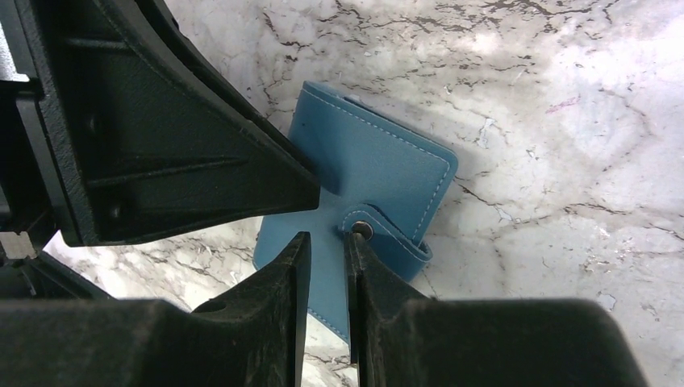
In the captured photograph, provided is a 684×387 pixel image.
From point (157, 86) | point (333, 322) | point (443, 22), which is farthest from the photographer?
point (333, 322)

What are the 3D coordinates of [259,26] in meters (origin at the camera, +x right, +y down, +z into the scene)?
(-0.042, -0.084, 0.172)

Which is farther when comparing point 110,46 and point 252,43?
point 252,43

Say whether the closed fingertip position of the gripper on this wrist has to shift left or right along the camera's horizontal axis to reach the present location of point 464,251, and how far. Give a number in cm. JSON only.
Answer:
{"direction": "right", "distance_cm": 5.9}

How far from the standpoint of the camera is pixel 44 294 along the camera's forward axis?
35.3 centimetres

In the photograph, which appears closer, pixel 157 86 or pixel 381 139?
pixel 157 86

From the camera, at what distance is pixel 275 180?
5.26 inches

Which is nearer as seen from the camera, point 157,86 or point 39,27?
point 39,27

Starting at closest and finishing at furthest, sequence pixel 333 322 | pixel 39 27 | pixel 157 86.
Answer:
pixel 39 27 < pixel 157 86 < pixel 333 322

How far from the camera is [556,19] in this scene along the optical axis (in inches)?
4.65

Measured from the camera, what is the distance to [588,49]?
0.12m

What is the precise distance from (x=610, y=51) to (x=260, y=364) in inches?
5.45

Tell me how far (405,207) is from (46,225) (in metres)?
0.12

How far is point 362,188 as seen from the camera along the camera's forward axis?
0.15 metres

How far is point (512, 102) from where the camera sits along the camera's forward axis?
0.13 meters

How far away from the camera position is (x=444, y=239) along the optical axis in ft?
0.51

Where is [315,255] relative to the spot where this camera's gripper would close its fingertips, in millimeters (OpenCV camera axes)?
(-7, 11, 20)

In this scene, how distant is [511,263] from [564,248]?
2.0cm

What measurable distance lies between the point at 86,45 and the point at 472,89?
0.414ft

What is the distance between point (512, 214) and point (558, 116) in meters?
0.04

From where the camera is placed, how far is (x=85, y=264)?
1.056 feet

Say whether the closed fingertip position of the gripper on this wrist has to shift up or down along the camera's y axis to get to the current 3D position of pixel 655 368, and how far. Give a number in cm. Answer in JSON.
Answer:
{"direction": "down", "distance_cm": 4.7}

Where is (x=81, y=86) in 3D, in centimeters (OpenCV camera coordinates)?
(-7.3, -3.0, 9.6)

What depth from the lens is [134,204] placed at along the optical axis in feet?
0.40

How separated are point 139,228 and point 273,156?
0.05 m

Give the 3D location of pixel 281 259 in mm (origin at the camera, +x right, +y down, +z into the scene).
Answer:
(-20, 20, 110)

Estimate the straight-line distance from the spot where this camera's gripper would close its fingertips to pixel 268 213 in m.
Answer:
0.03
